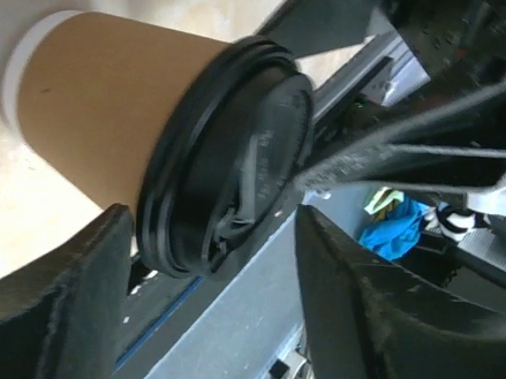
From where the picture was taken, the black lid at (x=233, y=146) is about 148 millimetres away.
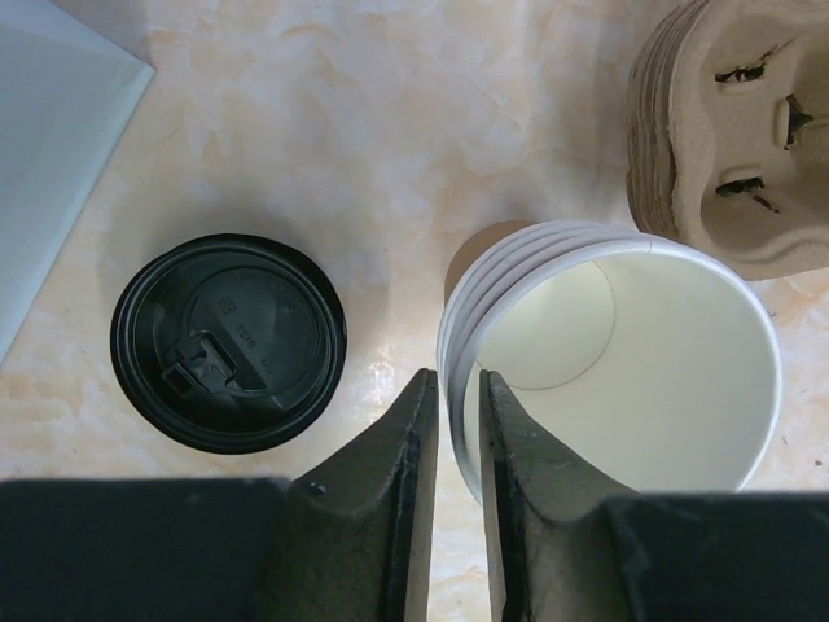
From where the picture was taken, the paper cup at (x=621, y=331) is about 199 millimetres away.
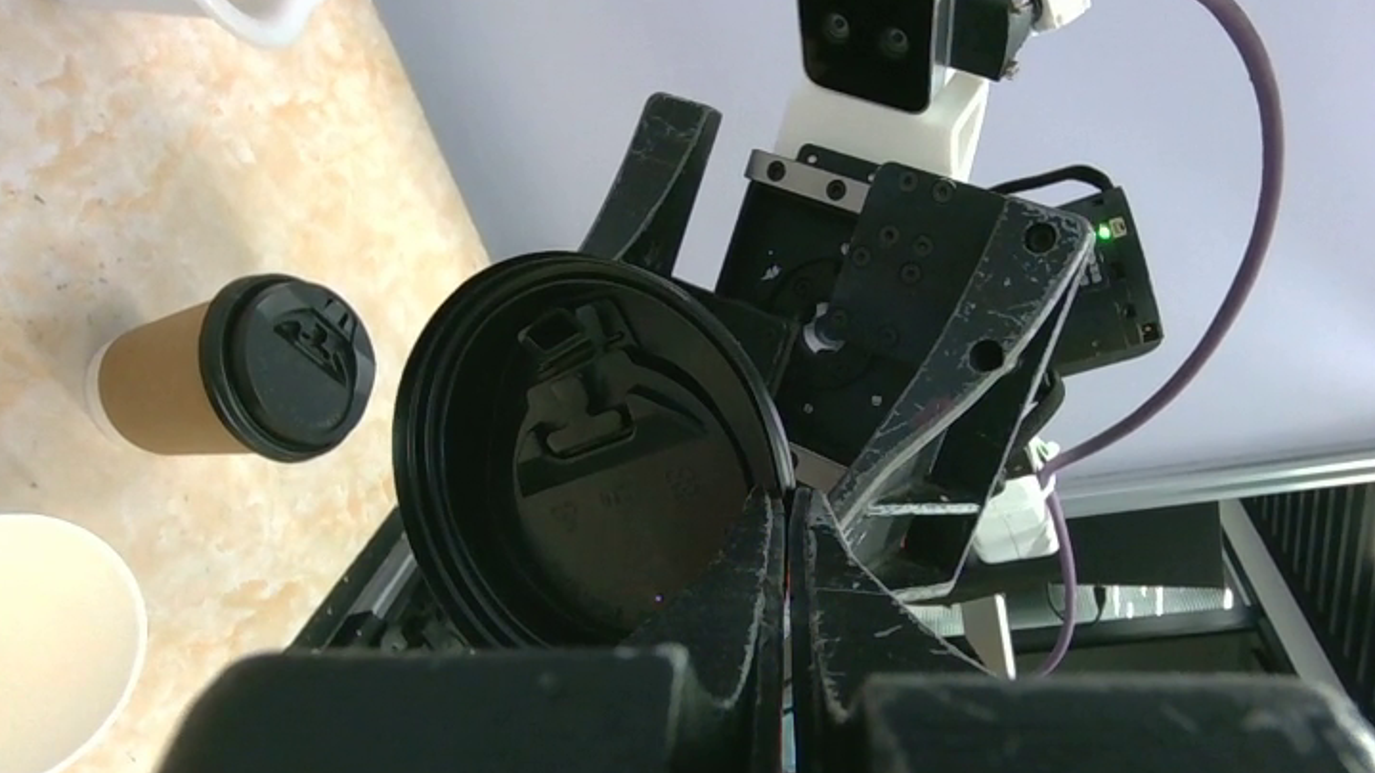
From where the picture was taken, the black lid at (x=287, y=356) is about 381 millimetres away.
